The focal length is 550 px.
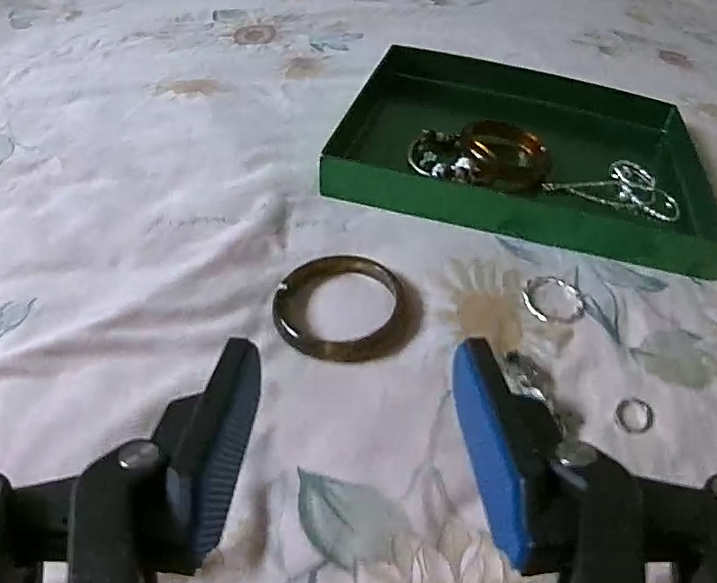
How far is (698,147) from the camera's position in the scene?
45.0cm

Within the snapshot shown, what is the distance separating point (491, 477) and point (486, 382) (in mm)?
22

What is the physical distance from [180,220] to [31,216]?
0.406ft

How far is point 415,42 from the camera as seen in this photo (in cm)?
58.4

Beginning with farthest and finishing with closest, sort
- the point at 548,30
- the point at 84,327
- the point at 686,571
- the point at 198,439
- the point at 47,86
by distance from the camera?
1. the point at 548,30
2. the point at 47,86
3. the point at 84,327
4. the point at 198,439
5. the point at 686,571

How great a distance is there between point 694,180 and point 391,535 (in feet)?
1.220

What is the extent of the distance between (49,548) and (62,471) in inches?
7.88

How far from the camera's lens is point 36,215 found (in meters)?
0.354

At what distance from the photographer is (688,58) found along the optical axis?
0.623 meters

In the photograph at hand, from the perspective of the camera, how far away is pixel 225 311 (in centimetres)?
30.6

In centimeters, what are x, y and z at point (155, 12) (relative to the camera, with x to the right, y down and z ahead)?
(-29.4, -38.7, 66.2)

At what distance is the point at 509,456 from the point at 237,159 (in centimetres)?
36.7

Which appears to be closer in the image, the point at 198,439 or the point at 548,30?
the point at 198,439

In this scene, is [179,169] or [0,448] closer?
[0,448]

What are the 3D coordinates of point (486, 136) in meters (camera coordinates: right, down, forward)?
(0.107, -0.126, 0.430)

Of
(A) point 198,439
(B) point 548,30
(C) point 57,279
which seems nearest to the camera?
(A) point 198,439

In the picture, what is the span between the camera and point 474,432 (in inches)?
4.12

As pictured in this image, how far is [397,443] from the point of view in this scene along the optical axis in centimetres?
25.7

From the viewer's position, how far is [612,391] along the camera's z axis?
0.906 ft

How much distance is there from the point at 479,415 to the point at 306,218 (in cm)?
27.7

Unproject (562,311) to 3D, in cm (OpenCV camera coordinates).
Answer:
(12.4, 1.5, 31.6)

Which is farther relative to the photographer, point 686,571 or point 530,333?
point 530,333

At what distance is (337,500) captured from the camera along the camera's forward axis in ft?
0.784
